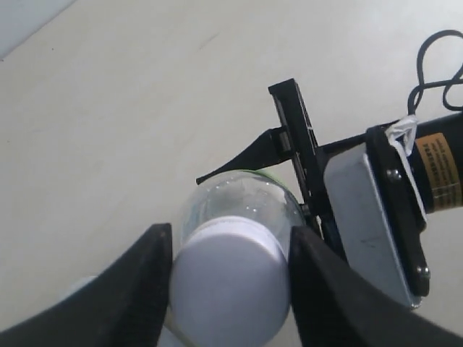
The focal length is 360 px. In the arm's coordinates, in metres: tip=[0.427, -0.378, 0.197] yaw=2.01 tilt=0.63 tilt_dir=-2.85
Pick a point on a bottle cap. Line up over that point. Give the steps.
Bottle cap: pixel (231, 288)
Going straight down, the gripper lands at: (207, 251)
Offset right in the picture ≈ -0.004 m
Offset up in the picture ≈ -0.008 m
Picture right, in the arm's axes = (cos(yaw), sin(yaw)) = (cos(2.01), sin(2.01)) = (-0.425, 0.905)
Picture up, in the arm's axes = (-sin(yaw), cos(yaw)) = (-0.905, -0.425)
Move = offset right × picture right + offset up × picture up = -0.004 × (-0.425, 0.905) + (-0.008) × (-0.905, -0.425) = (0.009, 0.000) m
New position = tip + move = (0.427, -0.378) + (0.009, 0.000) = (0.436, -0.378) m
Length of the move = √(0.009² + 0.000²) = 0.009 m
Lined up before the move (within 0.02 m)? 0.009 < 0.02, so yes
